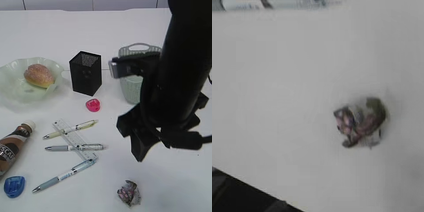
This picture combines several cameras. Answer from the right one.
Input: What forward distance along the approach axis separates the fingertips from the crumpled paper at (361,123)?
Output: Approximately 5.5 in.
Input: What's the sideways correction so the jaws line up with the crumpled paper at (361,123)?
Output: Should be 0.2 in right.
